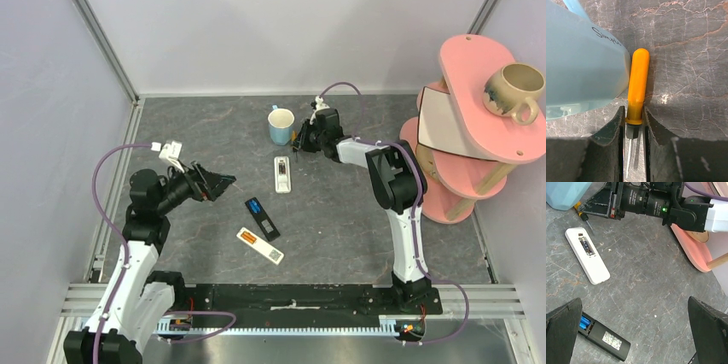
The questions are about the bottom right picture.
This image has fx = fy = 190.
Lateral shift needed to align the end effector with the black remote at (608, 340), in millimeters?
50 mm left or so.
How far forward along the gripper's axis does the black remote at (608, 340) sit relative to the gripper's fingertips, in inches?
2 in more.
